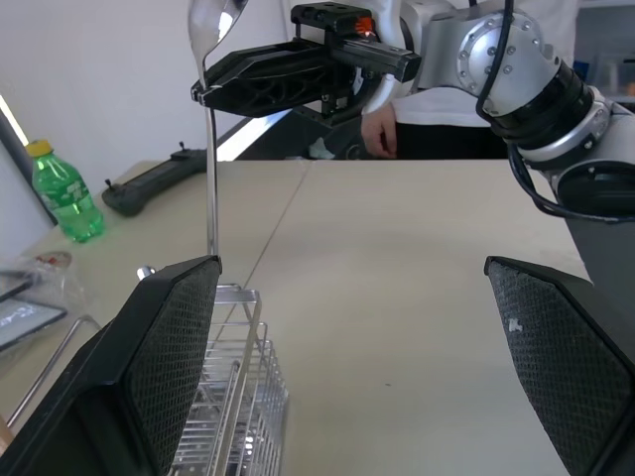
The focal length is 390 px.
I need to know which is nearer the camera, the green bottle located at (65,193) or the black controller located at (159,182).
The green bottle is the nearer one.
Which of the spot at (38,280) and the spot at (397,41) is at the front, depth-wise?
The spot at (397,41), it seems.
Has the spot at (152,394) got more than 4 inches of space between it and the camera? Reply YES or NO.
NO
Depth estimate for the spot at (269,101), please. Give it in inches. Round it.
It's about 8 inches away.
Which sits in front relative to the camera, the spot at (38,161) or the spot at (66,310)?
I'd say the spot at (66,310).
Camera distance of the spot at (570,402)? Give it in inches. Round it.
Approximately 3 inches.
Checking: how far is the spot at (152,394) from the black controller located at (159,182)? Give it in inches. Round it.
It comes to 27 inches.
